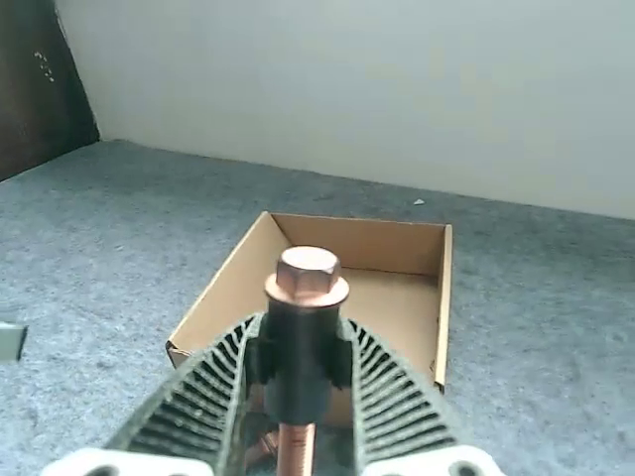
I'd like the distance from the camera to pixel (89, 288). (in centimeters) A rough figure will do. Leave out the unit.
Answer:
39
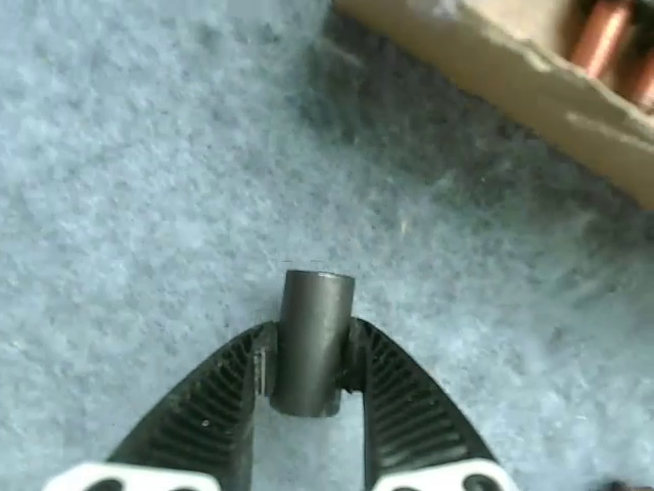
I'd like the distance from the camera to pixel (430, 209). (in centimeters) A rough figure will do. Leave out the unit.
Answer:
13
